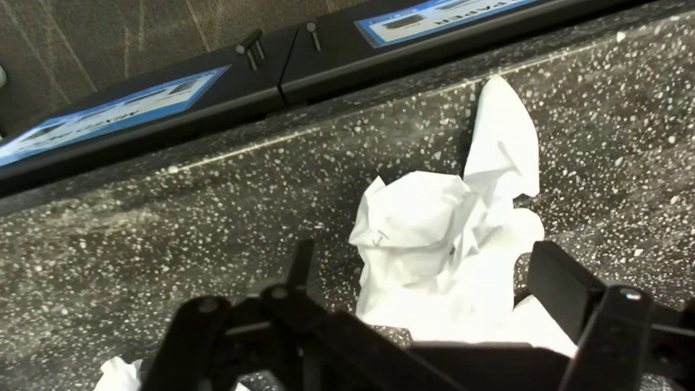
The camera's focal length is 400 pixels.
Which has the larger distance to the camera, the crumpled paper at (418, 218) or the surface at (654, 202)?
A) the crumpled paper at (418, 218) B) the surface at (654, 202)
B) the surface at (654, 202)
